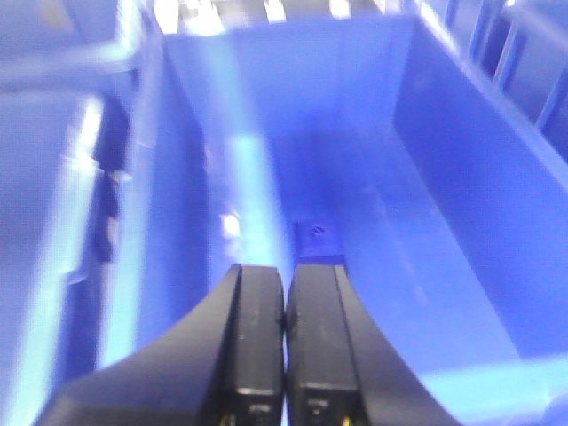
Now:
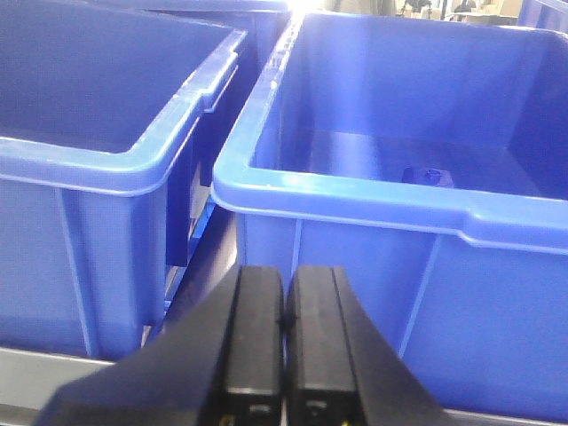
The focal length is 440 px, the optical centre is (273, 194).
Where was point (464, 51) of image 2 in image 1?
[335, 44]
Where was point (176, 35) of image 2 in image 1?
[21, 114]
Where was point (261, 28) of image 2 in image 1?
[116, 80]
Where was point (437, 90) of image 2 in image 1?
[317, 85]
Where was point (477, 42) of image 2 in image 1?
[345, 33]
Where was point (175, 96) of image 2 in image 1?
[34, 289]
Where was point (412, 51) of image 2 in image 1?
[283, 53]
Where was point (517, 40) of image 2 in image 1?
[384, 24]
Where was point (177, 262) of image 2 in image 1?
hidden
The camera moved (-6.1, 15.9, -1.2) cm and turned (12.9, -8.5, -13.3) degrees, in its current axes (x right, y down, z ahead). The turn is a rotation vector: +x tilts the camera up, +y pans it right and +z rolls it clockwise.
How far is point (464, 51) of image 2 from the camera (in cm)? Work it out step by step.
Match in image 1: (335, 44)
Lens distortion: small
Without the rotation = (335, 44) rotated by (-12.9, 8.5, 13.3) degrees = (420, 170)
Parallax in y = 170 - 51 = 119 px
Pixels from centre = 170 - 194 = -24 px
Depth = (focal length * move down - pixels from centre * move ahead) / parallax = (440 * 15.9 - (-24) * (-1.2)) / 119 = (6996 - 28.8) / 119 = 6967.2 / 119 = 58.5 cm
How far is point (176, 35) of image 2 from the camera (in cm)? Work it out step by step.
Match in image 1: (21, 114)
Lens distortion: small
Without the rotation = (21, 114) rotated by (-12.9, 8.5, 13.3) degrees = (118, 172)
Parallax in y = 172 - 35 = 137 px
Pixels from centre = 172 - 194 = -22 px
Depth = (focal length * move down - pixels from centre * move ahead) / parallax = (440 * 15.9 - (-22) * (-1.2)) / 137 = (6996 - 26.4) / 137 = 6969.6 / 137 = 50.9 cm
